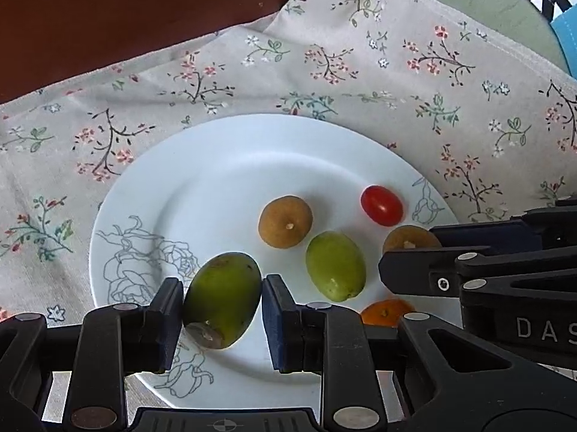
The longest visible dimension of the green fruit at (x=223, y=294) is 1.4 inches.
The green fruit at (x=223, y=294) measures 0.9 inches across.
